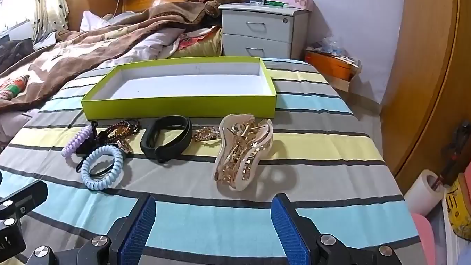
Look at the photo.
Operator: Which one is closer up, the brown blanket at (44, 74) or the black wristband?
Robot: the black wristband
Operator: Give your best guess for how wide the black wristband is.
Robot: 2.3 inches
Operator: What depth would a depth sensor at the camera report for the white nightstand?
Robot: 37.5 inches
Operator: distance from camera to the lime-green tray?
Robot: 13.5 inches
